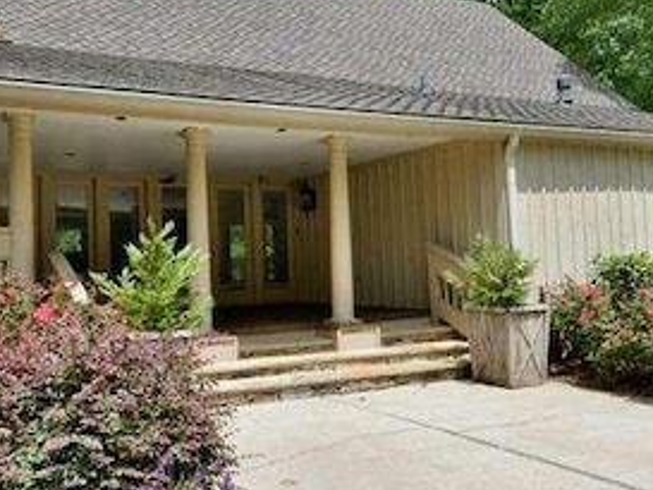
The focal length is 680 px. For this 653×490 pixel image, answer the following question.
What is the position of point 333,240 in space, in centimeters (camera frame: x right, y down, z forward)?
(1, -7, 904)

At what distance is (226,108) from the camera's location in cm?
760

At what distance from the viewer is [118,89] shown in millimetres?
6642

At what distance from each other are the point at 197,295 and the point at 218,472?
14.0ft

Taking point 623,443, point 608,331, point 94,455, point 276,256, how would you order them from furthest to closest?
1. point 276,256
2. point 608,331
3. point 623,443
4. point 94,455

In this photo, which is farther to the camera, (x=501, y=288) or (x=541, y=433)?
(x=501, y=288)

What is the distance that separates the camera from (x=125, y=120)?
734 centimetres

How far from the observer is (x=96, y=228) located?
11475mm

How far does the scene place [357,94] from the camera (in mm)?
9614

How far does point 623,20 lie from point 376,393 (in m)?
15.1

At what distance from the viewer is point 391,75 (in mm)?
13211

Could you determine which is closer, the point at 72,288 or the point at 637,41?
the point at 72,288

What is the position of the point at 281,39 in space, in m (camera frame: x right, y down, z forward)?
(-0.92, -3.83, 12.54)

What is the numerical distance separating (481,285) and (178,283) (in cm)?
411

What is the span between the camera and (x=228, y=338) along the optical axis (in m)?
7.82

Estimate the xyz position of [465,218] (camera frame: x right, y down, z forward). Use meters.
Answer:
(1.83, -0.39, 10.24)

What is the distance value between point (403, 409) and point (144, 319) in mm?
2810

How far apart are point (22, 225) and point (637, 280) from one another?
7.36 meters

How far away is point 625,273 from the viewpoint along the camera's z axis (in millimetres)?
9482

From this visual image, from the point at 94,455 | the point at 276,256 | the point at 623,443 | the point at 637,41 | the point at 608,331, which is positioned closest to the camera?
the point at 94,455

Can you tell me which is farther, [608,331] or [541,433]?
[608,331]

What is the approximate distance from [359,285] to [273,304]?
186 cm

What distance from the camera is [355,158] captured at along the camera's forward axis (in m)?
11.6
